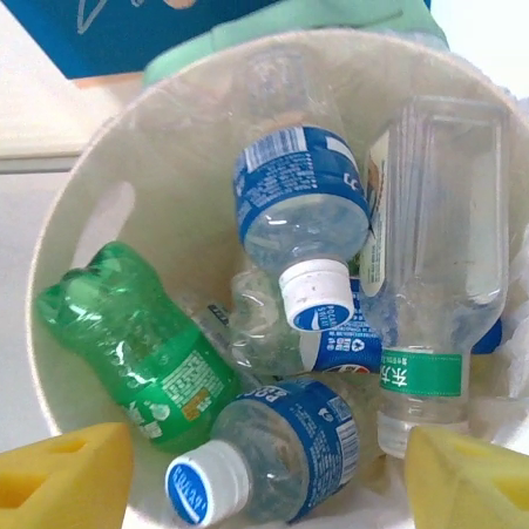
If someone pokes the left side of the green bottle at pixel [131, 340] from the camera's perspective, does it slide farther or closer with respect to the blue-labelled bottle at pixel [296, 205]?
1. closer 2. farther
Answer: 1
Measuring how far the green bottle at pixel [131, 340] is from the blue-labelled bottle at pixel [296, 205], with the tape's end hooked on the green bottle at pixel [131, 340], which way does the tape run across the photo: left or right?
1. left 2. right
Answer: 2
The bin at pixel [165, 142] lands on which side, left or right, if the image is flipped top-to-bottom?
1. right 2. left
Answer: 2
